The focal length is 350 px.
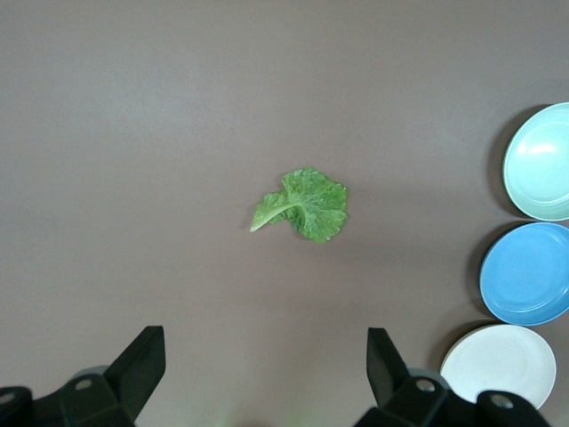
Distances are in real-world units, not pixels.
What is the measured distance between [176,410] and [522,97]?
85.5 cm

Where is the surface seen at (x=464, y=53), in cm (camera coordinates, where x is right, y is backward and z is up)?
(29.0, -55.8, 26.7)

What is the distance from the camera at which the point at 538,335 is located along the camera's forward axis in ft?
2.108

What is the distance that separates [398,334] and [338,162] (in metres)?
0.350

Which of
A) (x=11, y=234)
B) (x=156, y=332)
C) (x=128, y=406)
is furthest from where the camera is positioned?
(x=11, y=234)

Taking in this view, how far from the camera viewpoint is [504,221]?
619 mm

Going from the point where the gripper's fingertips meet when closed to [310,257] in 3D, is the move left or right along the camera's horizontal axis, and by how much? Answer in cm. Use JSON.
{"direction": "right", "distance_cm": 5.2}

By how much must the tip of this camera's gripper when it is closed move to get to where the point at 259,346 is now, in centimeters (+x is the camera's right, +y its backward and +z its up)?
(-4.3, -49.0, -18.3)

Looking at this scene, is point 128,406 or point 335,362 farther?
point 335,362

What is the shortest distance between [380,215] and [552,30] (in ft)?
1.323

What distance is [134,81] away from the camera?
54.8 centimetres

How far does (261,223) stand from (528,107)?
49.4 cm

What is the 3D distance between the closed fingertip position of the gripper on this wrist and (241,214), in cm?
44.6

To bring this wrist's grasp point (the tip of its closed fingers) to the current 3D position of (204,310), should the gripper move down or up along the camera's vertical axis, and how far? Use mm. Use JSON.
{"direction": "down", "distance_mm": 108}

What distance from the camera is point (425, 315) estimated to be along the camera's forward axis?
2.142ft

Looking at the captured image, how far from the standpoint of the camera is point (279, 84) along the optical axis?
557 mm

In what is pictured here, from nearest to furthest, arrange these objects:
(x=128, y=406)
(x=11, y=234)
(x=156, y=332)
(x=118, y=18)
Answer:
(x=128, y=406), (x=156, y=332), (x=118, y=18), (x=11, y=234)

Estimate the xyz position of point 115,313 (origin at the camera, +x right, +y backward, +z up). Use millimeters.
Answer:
(-316, -629, -177)

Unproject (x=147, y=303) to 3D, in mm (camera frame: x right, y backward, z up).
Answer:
(-256, -627, -158)

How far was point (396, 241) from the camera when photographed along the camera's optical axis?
0.620 metres

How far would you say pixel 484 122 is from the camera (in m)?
0.581

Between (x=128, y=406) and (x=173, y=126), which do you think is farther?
(x=173, y=126)

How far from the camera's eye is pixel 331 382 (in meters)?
0.676

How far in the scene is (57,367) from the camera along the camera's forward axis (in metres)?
0.647

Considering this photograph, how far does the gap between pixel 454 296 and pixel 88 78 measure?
29.17 inches

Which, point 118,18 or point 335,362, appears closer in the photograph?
point 118,18

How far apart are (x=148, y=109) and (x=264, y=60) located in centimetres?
20.5
